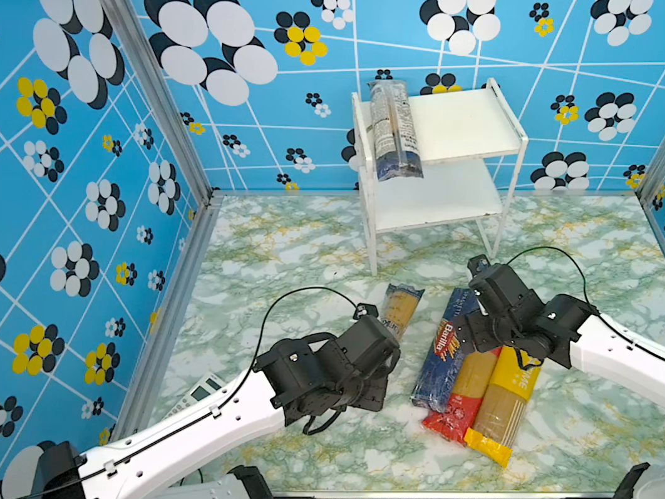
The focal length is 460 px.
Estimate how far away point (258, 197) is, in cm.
122.7
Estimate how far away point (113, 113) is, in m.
0.893
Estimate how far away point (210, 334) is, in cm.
97.1
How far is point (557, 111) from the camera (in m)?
1.081
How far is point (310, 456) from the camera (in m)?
0.821
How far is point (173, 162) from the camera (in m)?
1.129
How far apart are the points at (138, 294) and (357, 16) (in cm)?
78.8
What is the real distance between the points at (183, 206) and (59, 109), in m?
0.460
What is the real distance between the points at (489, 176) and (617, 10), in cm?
40.4
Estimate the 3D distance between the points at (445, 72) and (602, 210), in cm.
54.6
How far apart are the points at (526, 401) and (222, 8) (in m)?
0.950
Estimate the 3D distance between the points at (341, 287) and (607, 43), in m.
0.765
